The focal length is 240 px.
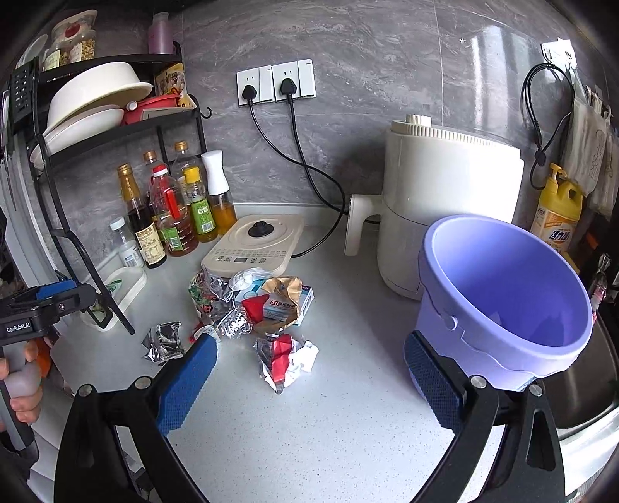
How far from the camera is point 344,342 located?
0.989ft

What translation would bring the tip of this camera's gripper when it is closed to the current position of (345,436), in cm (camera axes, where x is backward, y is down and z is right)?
(-7.0, 14.3, 3.6)

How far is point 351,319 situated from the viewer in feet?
1.09

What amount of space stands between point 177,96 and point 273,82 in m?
0.22

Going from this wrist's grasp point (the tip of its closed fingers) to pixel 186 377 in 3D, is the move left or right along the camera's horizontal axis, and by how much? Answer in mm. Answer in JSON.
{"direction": "left", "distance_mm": 48}

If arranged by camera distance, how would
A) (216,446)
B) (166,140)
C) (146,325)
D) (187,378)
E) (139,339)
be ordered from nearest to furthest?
(187,378) → (216,446) → (139,339) → (146,325) → (166,140)

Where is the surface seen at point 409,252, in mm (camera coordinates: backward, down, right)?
(-301, -17, 135)

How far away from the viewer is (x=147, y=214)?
42.6 cm

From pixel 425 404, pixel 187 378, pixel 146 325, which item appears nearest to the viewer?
pixel 187 378

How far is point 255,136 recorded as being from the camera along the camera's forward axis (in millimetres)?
478

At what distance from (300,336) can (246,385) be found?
101 millimetres

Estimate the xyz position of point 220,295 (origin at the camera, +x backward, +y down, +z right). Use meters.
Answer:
(-0.291, 0.040, -0.115)

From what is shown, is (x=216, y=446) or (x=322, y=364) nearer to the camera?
(x=216, y=446)

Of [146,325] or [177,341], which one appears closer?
[177,341]

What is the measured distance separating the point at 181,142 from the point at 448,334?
60.8cm

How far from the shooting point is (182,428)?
0.20 metres

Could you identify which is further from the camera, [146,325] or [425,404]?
[146,325]

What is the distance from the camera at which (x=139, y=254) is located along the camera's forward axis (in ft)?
1.53

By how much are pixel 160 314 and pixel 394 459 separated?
16.23 inches

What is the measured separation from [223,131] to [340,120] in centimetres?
28.0

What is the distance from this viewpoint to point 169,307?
37.2cm

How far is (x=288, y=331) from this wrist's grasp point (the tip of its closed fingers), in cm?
20.4

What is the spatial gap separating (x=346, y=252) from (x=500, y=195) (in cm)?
27.2

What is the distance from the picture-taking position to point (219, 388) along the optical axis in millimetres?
252

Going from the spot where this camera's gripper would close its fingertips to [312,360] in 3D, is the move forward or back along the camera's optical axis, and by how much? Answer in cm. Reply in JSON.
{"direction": "forward", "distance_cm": 13.8}

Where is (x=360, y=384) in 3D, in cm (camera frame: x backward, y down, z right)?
(-25.0, 13.9, 6.0)

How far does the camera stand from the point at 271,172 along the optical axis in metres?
0.53
